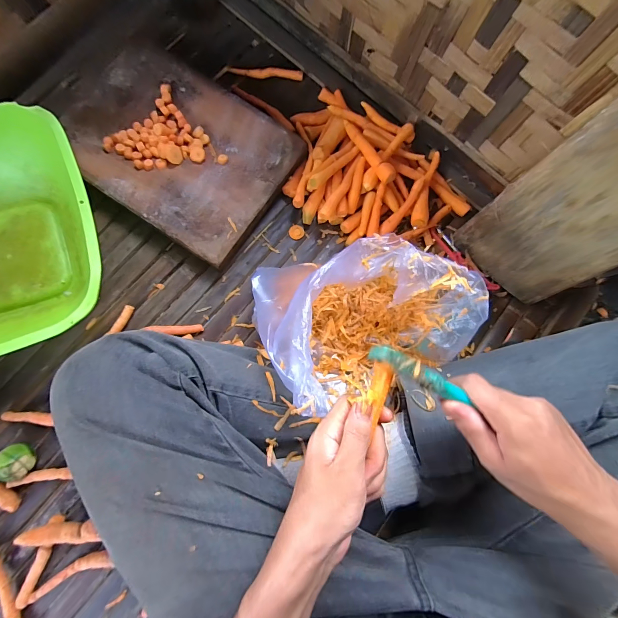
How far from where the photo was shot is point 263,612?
215 mm

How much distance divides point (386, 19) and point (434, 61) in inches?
3.09

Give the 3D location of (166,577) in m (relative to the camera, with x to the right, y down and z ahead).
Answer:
(-0.116, 0.220, 0.263)

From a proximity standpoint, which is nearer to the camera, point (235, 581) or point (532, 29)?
point (235, 581)

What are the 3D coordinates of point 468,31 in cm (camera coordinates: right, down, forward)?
(17.6, -30.7, 35.5)

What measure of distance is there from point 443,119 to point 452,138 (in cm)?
3.0

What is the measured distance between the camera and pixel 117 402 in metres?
0.277

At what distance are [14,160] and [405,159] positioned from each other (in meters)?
0.538

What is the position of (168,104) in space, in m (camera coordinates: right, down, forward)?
(-0.197, -0.288, 0.452)

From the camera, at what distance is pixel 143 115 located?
1.474 ft

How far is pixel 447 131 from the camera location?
465 millimetres

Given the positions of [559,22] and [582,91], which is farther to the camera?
[582,91]

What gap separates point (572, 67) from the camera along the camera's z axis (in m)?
0.320

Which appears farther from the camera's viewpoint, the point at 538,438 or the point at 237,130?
the point at 237,130

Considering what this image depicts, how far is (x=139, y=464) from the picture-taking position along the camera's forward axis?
0.885ft

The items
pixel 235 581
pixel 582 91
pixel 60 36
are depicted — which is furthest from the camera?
pixel 60 36

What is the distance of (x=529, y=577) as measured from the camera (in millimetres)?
296

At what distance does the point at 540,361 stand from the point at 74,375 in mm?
461

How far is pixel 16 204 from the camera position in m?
0.437

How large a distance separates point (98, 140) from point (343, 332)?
42.6 centimetres

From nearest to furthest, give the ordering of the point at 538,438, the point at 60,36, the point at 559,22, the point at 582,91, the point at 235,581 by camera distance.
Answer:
the point at 538,438 → the point at 235,581 → the point at 559,22 → the point at 582,91 → the point at 60,36

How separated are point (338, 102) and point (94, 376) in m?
0.496

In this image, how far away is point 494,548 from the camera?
30.5cm
